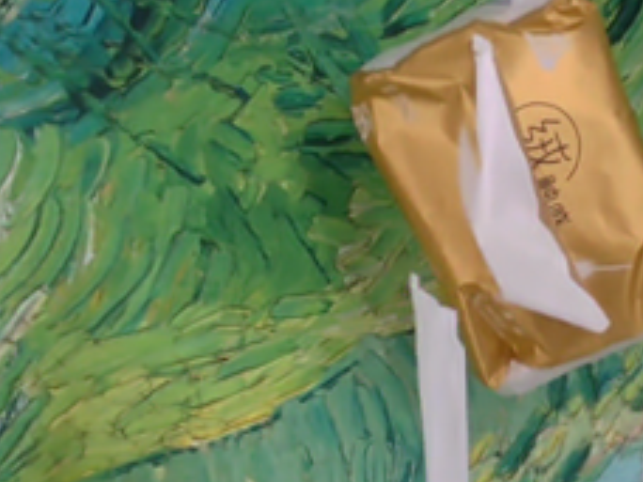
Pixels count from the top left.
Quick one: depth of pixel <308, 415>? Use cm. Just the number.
51.8
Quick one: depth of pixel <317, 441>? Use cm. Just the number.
51.9
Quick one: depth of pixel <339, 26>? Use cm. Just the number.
50.8
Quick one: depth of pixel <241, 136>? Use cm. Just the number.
51.3
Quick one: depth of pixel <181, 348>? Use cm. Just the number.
51.9
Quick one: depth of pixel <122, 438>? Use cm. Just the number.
52.3
